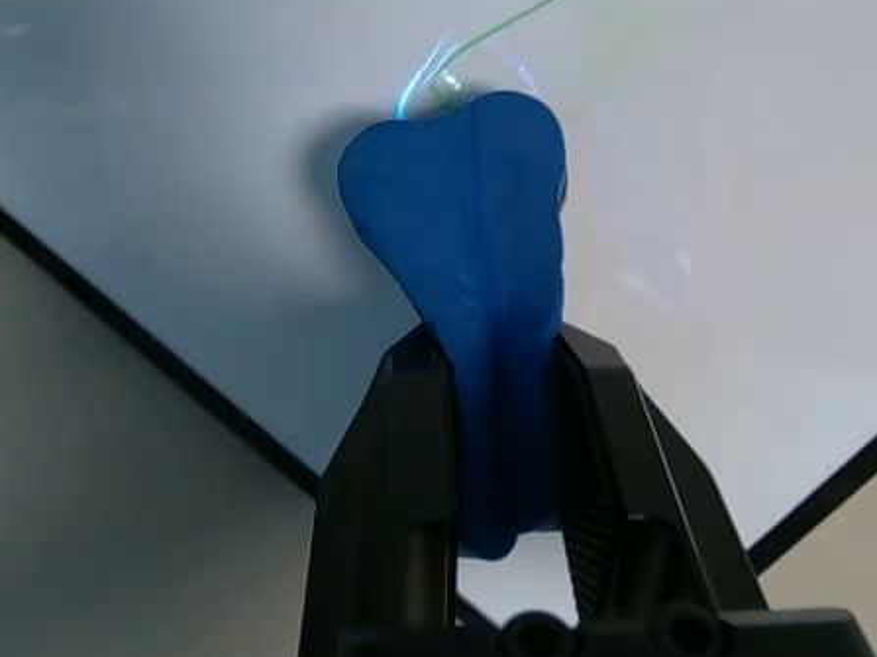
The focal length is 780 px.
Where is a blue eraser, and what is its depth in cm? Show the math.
Position in the image: (452, 197)
Opposite edges: (435, 120), (556, 473)
Apparent span = sqrt((556 - 435)**2 + (473 - 120)**2) = 373 px
Actual span ~ 6.0 cm
Depth = focal length * actual span / apparent span = 780 * 6.0 / 373 = 12.5 cm
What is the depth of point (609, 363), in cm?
11.6
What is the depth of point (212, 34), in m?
0.16
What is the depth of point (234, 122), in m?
0.16
